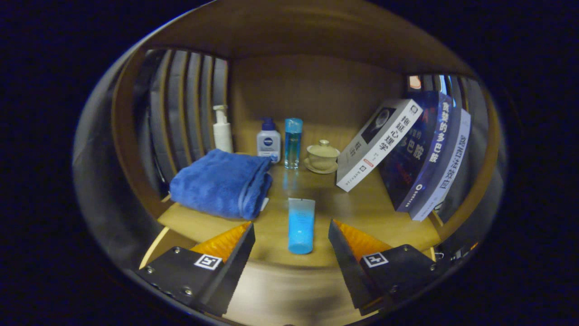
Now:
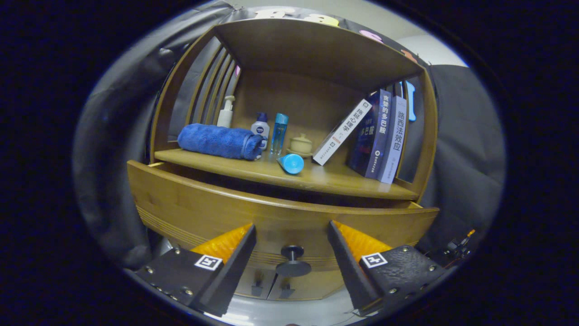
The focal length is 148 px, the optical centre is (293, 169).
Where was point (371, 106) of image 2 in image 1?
[421, 111]
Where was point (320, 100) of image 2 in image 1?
[343, 87]
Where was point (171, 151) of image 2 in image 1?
[168, 214]
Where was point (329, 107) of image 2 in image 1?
[357, 96]
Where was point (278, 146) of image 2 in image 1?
[293, 158]
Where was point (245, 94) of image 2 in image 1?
[242, 92]
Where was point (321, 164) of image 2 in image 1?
[346, 190]
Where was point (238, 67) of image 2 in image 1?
[223, 61]
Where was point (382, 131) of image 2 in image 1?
[432, 159]
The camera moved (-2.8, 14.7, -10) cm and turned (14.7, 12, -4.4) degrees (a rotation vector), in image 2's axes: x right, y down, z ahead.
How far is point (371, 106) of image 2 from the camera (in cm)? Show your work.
Same point in image 1: (421, 111)
Lens distortion: too large to triangulate
Depth ≈ 33.2 cm
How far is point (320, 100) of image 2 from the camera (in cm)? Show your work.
Same point in image 1: (343, 87)
Lens distortion: too large to triangulate
Depth ≈ 49.3 cm
